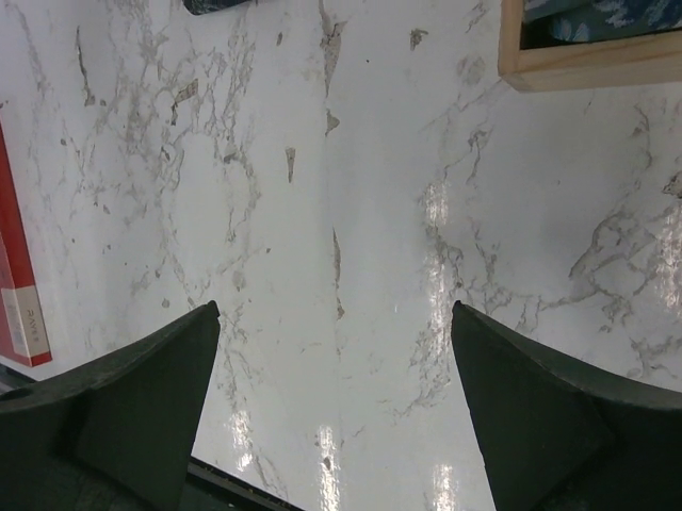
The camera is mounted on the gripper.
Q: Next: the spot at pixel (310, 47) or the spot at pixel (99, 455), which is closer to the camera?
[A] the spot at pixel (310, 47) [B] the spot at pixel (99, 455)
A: B
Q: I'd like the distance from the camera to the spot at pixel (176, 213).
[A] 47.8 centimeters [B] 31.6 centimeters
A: B
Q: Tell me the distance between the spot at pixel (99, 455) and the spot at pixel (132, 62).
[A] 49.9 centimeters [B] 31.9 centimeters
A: B
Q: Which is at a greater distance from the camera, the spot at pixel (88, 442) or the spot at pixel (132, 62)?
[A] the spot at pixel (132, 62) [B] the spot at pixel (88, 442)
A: A
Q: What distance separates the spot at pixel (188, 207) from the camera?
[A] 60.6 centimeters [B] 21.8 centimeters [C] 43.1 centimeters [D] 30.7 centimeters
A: D
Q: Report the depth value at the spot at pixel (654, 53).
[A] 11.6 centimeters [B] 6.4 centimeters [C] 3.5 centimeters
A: A
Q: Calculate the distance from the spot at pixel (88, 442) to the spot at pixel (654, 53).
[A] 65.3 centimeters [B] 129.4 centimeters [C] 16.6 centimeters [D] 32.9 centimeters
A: C
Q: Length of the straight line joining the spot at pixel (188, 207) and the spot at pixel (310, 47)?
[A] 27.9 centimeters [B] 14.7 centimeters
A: B
